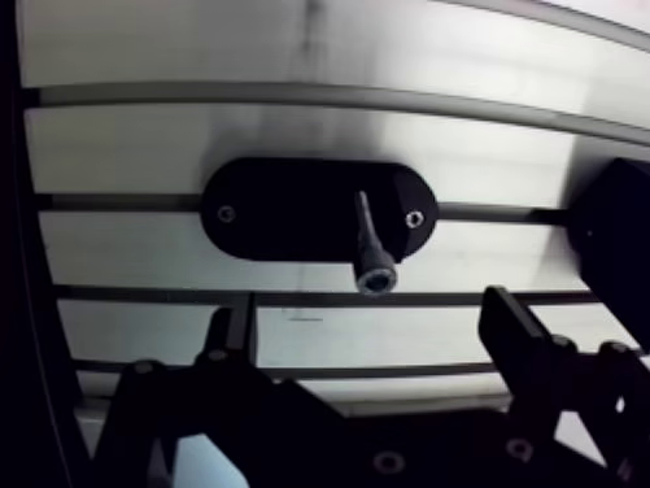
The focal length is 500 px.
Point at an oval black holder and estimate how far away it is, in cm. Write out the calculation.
Location: (282, 212)
Endpoints: (201, 207), (436, 218)
Apparent size = √((436 - 201)² + (218 - 207)²) = 235 px
Physical size ≈ 10.3 cm
Distance = focal length × physical size / apparent size = 500 × 10.3 / 235 = 21.9 cm
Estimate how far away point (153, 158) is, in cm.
20.8
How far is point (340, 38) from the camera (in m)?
0.187
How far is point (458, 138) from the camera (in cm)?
20.9
